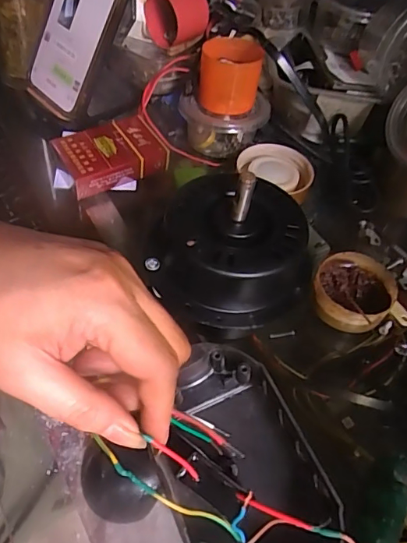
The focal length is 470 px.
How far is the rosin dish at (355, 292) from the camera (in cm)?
34.1
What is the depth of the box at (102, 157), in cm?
40.6
